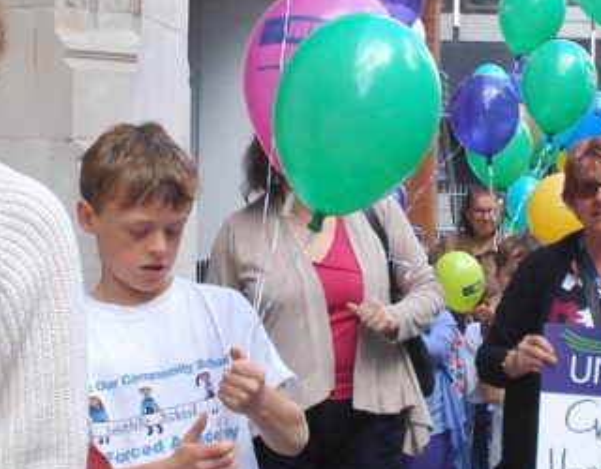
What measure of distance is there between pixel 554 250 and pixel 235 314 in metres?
1.49

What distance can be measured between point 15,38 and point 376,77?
2.18 m

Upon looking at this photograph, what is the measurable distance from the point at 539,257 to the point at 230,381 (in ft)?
5.51

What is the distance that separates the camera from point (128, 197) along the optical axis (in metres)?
3.36

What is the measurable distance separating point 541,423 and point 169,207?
1603 mm

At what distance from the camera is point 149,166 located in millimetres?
3368

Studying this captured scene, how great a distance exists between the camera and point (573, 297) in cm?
456

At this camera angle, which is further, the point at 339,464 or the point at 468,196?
the point at 468,196

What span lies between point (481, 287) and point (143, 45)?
272 cm

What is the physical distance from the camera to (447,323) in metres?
6.47

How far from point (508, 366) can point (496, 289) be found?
12.7 feet

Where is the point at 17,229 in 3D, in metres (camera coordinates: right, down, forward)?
(-0.37, -0.01, 1.97)

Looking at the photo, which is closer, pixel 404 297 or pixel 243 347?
pixel 243 347

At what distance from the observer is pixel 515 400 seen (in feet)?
15.5

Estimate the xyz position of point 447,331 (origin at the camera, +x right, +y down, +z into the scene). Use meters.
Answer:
(0.60, 0.40, 6.35)

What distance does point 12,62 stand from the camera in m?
5.93

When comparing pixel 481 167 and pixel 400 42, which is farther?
pixel 481 167

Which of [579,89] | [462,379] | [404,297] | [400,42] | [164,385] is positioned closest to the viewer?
[164,385]

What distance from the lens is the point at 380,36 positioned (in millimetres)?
4338

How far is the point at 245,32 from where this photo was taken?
12.0 m

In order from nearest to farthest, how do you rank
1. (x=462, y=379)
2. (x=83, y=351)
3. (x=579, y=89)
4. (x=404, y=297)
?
(x=83, y=351)
(x=404, y=297)
(x=462, y=379)
(x=579, y=89)

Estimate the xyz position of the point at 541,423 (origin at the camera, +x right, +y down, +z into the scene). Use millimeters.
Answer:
(698, 546, 4504)

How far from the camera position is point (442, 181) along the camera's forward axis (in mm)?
24009
